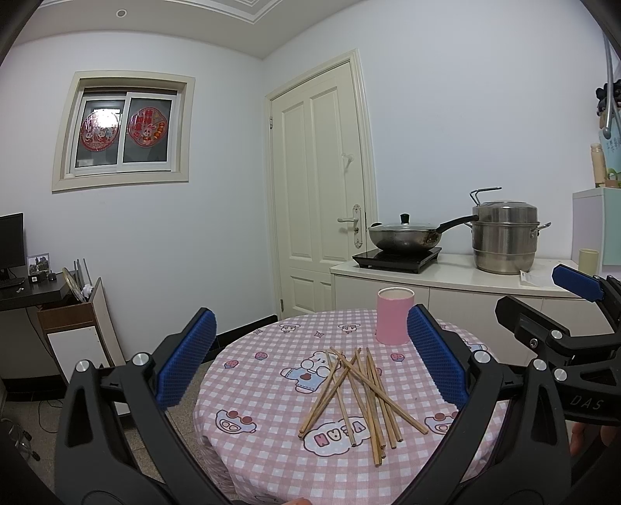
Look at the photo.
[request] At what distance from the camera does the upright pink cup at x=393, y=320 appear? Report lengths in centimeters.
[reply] The upright pink cup at x=393, y=320 is at a depth of 44.3 cm.
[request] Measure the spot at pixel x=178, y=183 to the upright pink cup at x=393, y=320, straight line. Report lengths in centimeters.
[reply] Measured point to point, the spot at pixel x=178, y=183 and the upright pink cup at x=393, y=320 are 155.2 cm apart.
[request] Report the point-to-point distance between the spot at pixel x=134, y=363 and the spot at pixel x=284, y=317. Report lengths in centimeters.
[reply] The distance from the spot at pixel x=134, y=363 to the spot at pixel x=284, y=317 is 201.1 cm.
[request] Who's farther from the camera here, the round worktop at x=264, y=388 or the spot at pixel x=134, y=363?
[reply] Of the round worktop at x=264, y=388 and the spot at pixel x=134, y=363, the more remote from the camera is the round worktop at x=264, y=388.
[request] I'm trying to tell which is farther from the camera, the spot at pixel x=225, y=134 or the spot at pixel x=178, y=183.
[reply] Of the two, the spot at pixel x=225, y=134 and the spot at pixel x=178, y=183, the farther is the spot at pixel x=225, y=134.
